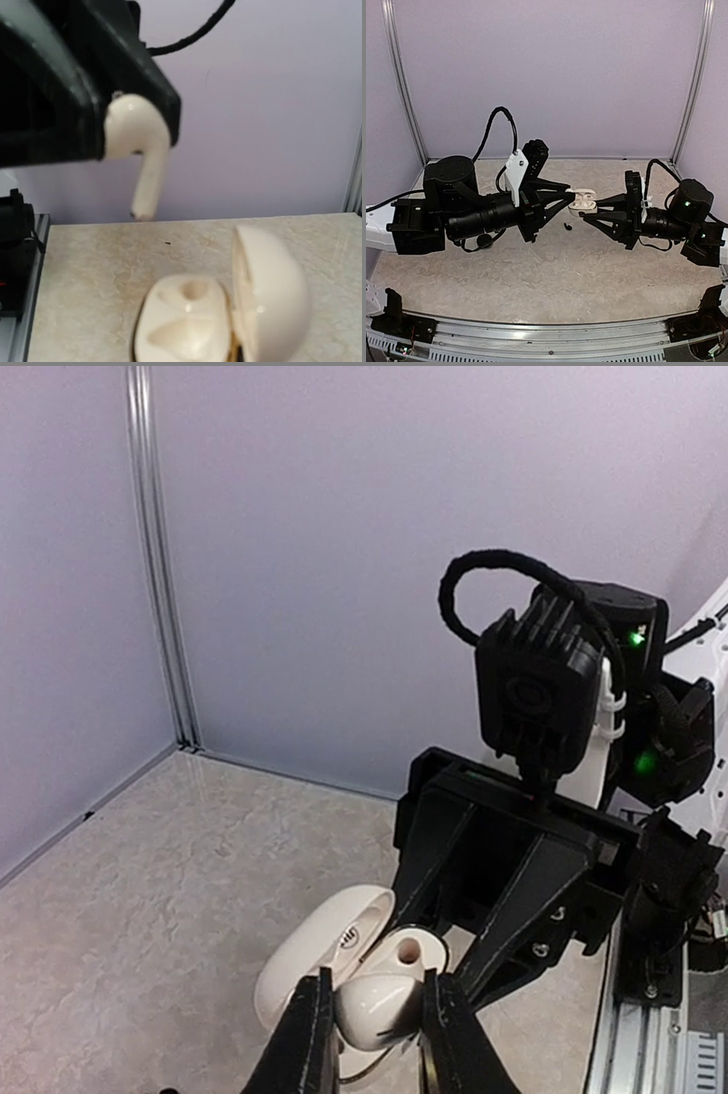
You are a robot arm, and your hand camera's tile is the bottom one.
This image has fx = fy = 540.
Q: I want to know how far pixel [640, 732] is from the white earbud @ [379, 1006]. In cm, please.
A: They're about 23.5 cm apart.
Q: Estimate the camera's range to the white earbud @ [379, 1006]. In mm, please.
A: It's 85 mm away.
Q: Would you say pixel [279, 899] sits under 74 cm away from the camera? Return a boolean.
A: true
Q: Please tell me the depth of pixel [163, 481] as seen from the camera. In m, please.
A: 0.738 m or so.
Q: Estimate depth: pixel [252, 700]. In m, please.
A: Around 0.859 m.
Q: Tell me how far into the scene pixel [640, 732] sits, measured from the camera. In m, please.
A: 0.262 m.
